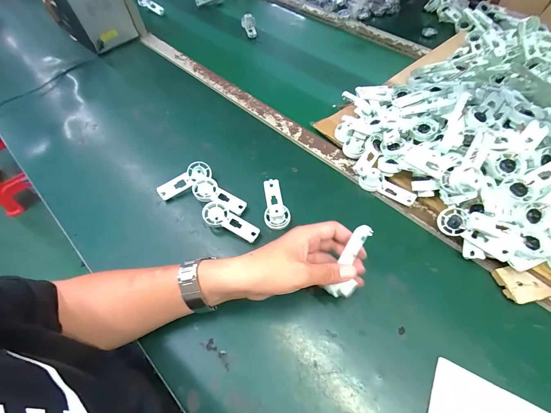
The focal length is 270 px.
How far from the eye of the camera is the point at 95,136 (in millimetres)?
693

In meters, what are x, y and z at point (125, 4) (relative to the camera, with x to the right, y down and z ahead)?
(-0.376, -0.508, 0.689)

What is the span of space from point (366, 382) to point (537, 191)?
0.327m

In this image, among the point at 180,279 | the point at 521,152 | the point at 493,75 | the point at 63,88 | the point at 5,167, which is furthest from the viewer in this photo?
the point at 5,167

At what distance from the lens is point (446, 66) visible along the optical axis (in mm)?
596

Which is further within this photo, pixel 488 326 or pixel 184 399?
pixel 488 326

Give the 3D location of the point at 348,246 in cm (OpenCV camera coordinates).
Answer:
(8.3, 4.5, 30.8)

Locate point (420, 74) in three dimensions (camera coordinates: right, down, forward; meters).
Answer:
(0.318, -0.291, 0.601)

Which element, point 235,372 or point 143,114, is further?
point 143,114

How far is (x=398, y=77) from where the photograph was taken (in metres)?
0.645

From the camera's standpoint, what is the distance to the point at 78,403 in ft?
0.768

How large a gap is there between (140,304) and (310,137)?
1.299ft

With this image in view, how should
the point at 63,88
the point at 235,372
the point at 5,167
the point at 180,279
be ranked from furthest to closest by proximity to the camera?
the point at 5,167, the point at 63,88, the point at 235,372, the point at 180,279

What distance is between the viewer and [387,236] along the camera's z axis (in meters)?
0.414

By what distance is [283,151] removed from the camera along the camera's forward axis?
0.512m

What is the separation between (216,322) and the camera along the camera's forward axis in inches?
14.34

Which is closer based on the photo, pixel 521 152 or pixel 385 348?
pixel 385 348

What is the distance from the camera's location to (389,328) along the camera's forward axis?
1.147 ft

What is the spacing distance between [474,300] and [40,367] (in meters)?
0.485

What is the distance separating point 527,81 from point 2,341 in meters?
0.814

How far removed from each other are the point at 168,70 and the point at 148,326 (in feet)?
2.038

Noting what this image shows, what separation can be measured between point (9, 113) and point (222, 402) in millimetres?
850

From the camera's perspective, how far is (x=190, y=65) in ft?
2.179
